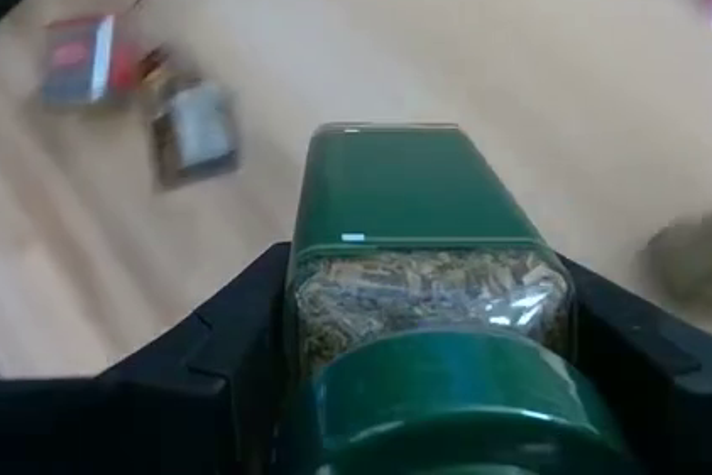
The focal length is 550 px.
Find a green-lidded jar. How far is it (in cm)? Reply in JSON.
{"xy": [482, 408], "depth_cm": 5.9}
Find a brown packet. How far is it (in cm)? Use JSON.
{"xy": [190, 122], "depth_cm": 47.7}
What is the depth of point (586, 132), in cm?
27.0
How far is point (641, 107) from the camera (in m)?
0.267
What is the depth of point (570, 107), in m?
0.274
